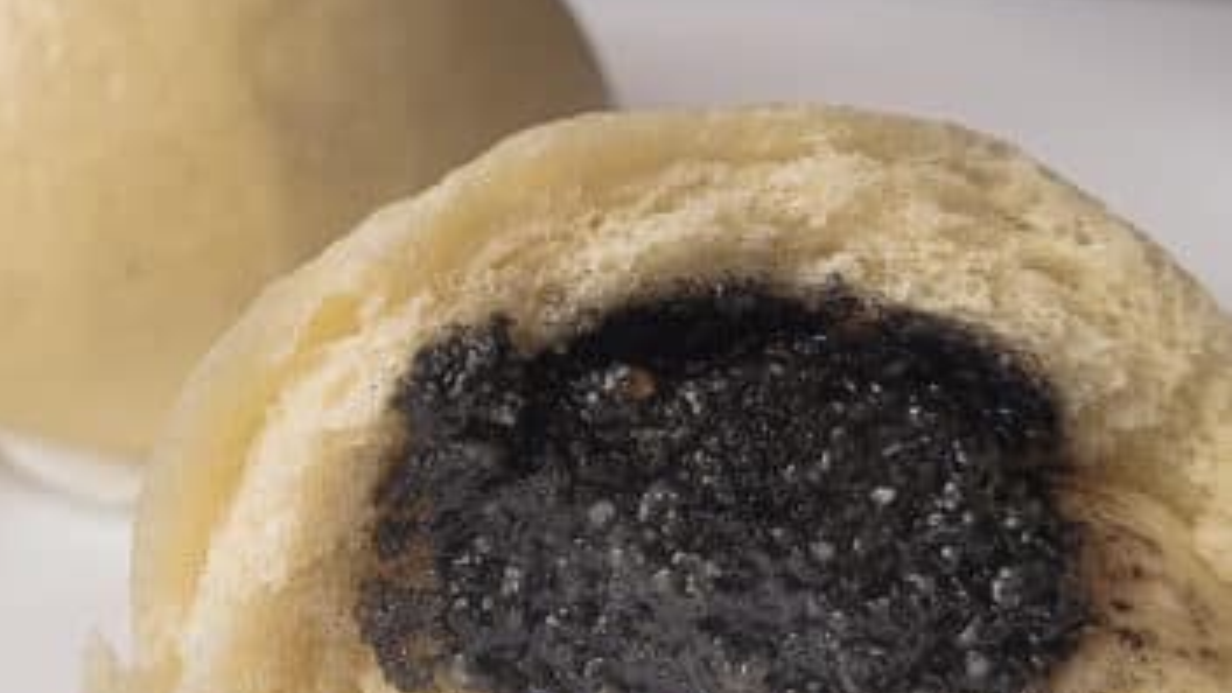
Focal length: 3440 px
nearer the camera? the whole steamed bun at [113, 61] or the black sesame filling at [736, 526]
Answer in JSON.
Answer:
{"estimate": "black sesame filling"}
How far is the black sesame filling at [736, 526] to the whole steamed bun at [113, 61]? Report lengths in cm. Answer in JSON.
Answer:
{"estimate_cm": 6.5}
